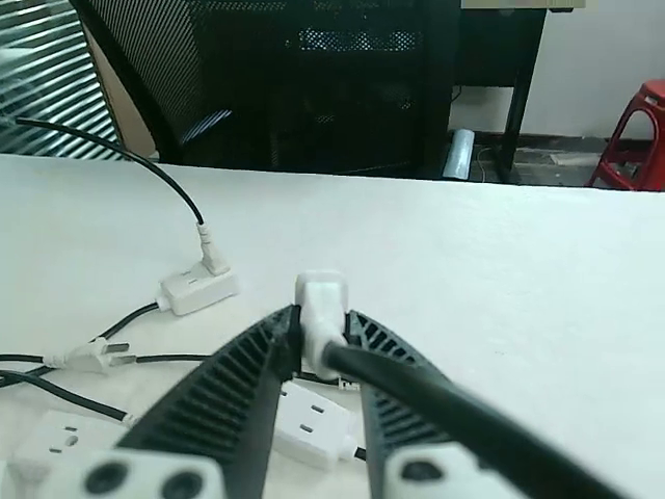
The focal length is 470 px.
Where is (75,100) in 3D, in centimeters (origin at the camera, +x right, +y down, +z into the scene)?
(-57.1, -32.1, 101.0)

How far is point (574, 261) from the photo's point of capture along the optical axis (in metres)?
0.37

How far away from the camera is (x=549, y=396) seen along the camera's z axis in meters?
0.28

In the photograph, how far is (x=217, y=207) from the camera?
43.6 centimetres

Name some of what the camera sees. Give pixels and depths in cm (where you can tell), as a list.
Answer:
- white two-prong plug [319, 301]
- red stool [657, 130]
- white outlet socket [309, 419]: 24.0 cm

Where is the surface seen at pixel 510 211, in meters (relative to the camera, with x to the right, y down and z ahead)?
(0.156, -0.035, 0.432)

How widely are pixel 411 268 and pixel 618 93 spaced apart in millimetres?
1934

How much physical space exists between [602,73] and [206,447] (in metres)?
2.16

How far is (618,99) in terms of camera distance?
1.88m

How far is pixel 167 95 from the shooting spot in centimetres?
63.9

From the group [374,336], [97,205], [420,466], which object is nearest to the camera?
[420,466]

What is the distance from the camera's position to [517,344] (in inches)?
12.02

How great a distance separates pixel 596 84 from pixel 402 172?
162.9 cm

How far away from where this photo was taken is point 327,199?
449 millimetres

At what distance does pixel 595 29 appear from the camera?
1.74m

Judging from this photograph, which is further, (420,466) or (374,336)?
(374,336)

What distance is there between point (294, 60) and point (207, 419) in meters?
0.54

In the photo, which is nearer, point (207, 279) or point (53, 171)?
point (207, 279)
